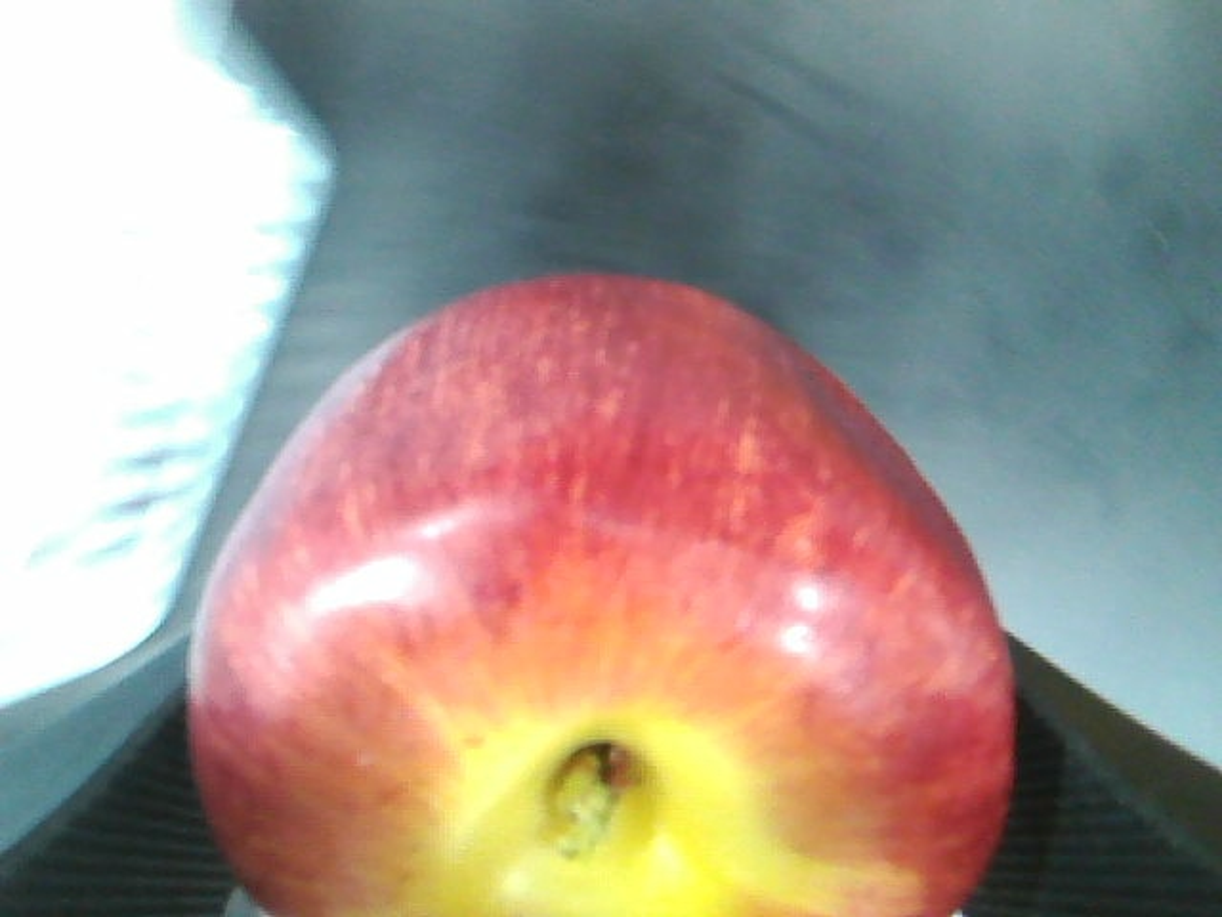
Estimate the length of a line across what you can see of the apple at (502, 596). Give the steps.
Real span ~ 6.8 cm
Edges: (205, 596), (988, 596)
Span in the image = 988 - 205 = 783 px
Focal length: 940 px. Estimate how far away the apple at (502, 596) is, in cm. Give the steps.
Distance = focal length * real span / span in the image = 940 * 6.8 / 783 = 8.2 cm
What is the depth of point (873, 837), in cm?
8.4
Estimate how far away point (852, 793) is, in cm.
8.2
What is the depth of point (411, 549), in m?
0.078
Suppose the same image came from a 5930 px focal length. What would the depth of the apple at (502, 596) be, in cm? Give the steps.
Distance = focal length * real span / span in the image = 5930 * 6.8 / 783 = 51.5 cm
